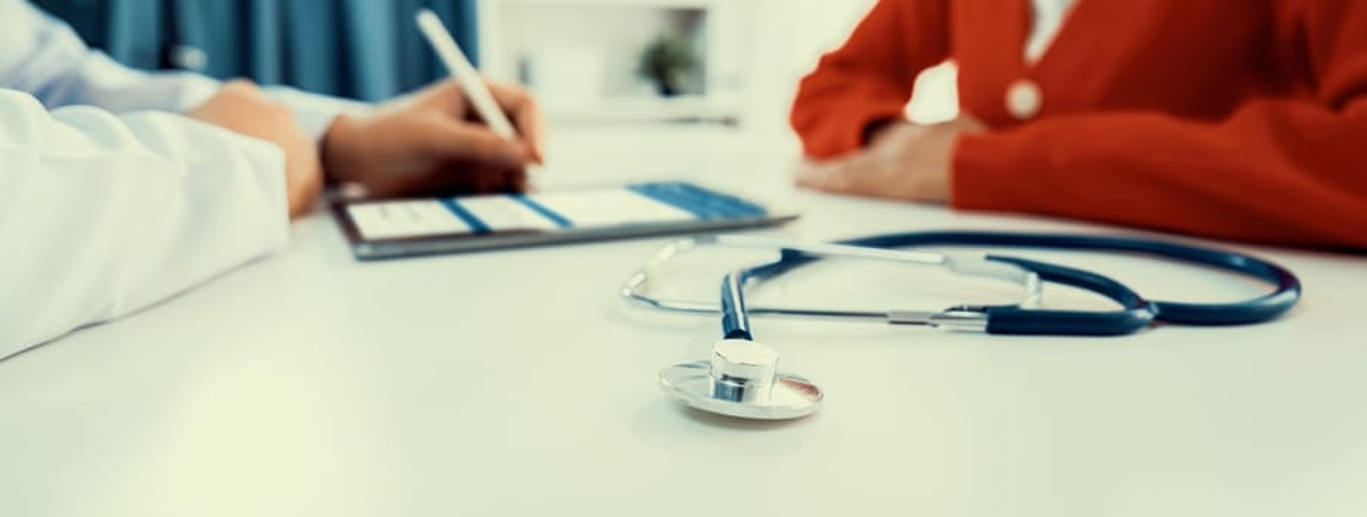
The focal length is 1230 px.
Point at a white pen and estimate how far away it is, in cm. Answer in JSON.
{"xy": [464, 74], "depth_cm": 76.7}
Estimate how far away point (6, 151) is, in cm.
36.8
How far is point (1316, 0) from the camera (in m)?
0.69
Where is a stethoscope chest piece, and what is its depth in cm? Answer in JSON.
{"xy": [741, 384], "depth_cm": 33.1}
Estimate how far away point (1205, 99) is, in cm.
79.8
